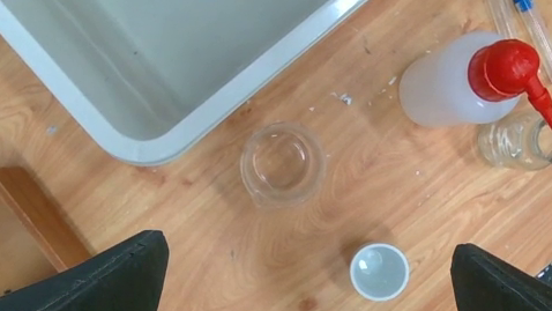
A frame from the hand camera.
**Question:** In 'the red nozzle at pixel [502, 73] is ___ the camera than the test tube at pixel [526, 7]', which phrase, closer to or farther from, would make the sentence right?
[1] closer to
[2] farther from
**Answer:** 1

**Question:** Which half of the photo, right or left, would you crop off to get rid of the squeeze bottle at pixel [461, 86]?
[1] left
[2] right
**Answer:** 2

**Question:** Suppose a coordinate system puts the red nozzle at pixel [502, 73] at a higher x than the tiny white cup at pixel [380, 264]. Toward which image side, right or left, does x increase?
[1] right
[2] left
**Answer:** 1

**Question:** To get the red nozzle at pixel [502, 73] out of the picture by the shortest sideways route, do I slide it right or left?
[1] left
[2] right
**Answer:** 2

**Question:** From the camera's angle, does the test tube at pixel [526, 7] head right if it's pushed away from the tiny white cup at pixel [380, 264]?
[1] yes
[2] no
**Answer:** 1

